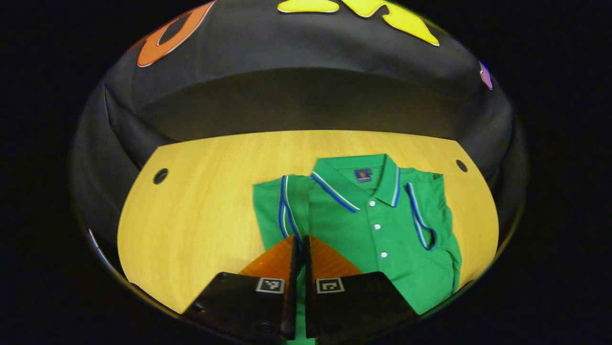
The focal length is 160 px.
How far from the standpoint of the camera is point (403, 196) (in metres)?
0.215

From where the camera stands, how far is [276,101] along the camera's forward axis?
0.271 meters

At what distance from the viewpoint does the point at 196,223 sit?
0.191 m

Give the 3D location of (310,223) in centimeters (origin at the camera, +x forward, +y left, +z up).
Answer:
(19.6, -0.8, -7.2)

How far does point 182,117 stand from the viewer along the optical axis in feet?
0.886

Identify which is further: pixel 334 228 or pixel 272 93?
pixel 272 93

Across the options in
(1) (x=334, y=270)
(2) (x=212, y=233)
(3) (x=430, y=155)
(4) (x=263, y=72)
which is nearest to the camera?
(1) (x=334, y=270)

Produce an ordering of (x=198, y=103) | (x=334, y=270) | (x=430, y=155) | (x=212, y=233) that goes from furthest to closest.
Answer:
1. (x=430, y=155)
2. (x=198, y=103)
3. (x=212, y=233)
4. (x=334, y=270)

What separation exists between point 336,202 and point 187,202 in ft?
0.853

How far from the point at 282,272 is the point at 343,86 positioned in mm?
317

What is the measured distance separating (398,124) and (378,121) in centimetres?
5.8

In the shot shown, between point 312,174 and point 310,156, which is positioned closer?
point 312,174

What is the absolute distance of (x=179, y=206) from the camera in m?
0.207

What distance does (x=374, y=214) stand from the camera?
199 millimetres

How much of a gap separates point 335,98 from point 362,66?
0.096m

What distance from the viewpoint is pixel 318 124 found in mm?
328

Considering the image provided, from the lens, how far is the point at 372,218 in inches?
7.69

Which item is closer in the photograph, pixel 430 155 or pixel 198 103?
pixel 198 103

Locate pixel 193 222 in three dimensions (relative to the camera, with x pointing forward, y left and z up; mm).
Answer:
(190, 182, -87)

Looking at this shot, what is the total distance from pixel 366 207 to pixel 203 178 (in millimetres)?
293

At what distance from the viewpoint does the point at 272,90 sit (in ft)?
0.815

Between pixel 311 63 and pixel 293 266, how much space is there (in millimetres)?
310

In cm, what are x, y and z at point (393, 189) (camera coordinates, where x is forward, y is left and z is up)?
(22.1, -14.5, -2.7)
